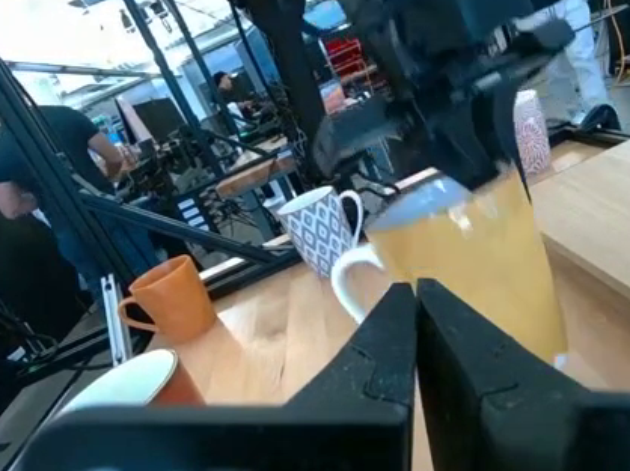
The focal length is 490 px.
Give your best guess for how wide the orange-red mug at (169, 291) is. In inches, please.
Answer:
About 4.8 inches, judging by the image.
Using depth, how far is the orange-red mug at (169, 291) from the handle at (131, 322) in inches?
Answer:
Just about 3.8 inches.
